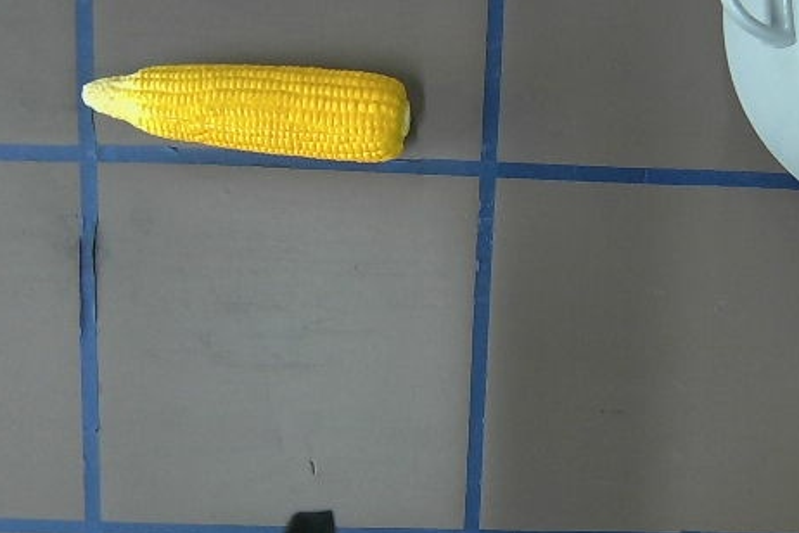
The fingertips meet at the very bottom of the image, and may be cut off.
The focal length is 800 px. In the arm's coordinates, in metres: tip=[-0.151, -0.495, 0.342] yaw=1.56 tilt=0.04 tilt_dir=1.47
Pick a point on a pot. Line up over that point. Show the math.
Pot: pixel (786, 80)
Going straight down, the gripper lands at: (509, 270)
Error right in the picture ≈ 0.132 m
Error up in the picture ≈ 0.107 m
Picture right, in the arm's axes = (cos(yaw), sin(yaw)) = (cos(1.56), sin(1.56)) = (0.011, 1.000)
Picture up, in the arm's axes = (-sin(yaw), cos(yaw)) = (-1.000, 0.011)
Move = error right × picture right + error up × picture up = 0.132 × (0.011, 1.000) + 0.107 × (-1.000, 0.011) = (-0.106, 0.133) m
Target = tip + move = (-0.151, -0.495) + (-0.106, 0.133) = (-0.257, -0.362) m
Length of the move = √((-0.106)² + 0.133²) = 0.170 m
Lined up to begin with (within 0.02 m)? 0.170 ≥ 0.02, so no
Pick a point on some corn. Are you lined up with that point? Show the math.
Corn: pixel (256, 113)
Going straight down, the gripper lands at: (509, 270)
Error right in the picture ≈ -0.139 m
Error up in the picture ≈ 0.097 m
Picture right, in the arm's axes = (cos(yaw), sin(yaw)) = (cos(1.56), sin(1.56)) = (0.011, 1.000)
Picture up, in the arm's axes = (-sin(yaw), cos(yaw)) = (-1.000, 0.011)
Move = error right × picture right + error up × picture up = -0.139 × (0.011, 1.000) + 0.097 × (-1.000, 0.011) = (-0.099, -0.138) m
Target = tip + move = (-0.151, -0.495) + (-0.099, -0.138) = (-0.250, -0.633) m
Length of the move = √((-0.099)² + (-0.138)²) = 0.170 m
Lined up (within 0.02 m)? 0.170 ≥ 0.02, so no
